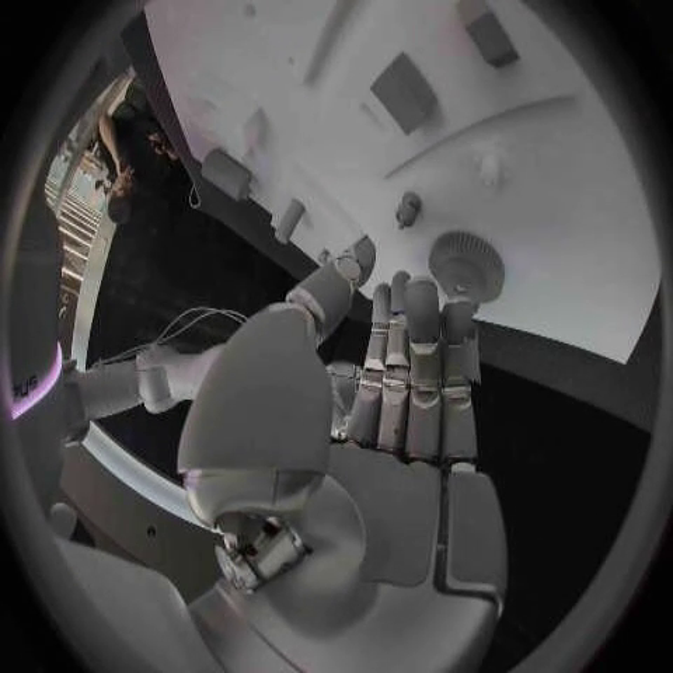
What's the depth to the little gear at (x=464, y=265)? It's roughly 0.112 metres from the lens.
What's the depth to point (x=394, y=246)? It's roughly 0.170 metres from the lens.
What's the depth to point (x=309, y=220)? It's roughly 0.190 metres from the lens.
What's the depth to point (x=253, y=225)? It's roughly 0.363 metres from the lens.
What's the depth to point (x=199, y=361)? It's roughly 0.328 metres from the lens.
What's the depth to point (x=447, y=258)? It's roughly 0.120 metres from the lens.
